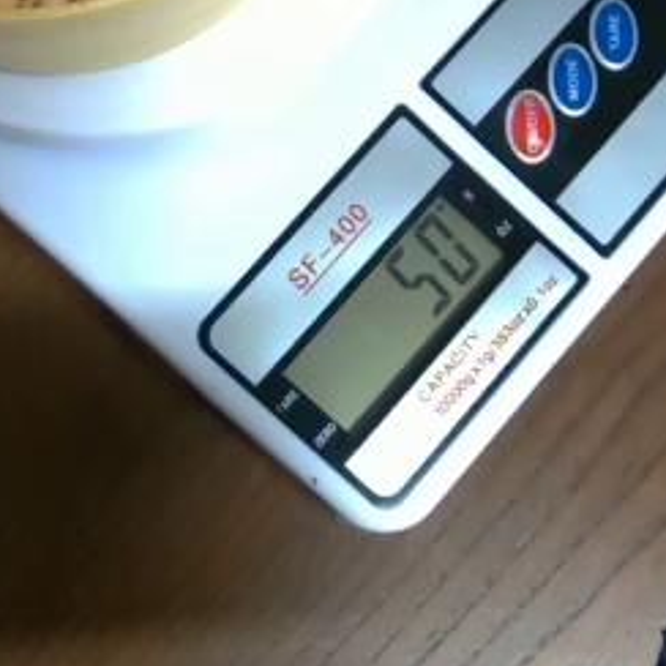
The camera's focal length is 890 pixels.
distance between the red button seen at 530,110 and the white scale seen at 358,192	4.3 cm.
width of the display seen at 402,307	1.9 cm.
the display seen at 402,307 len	5.0 cm.
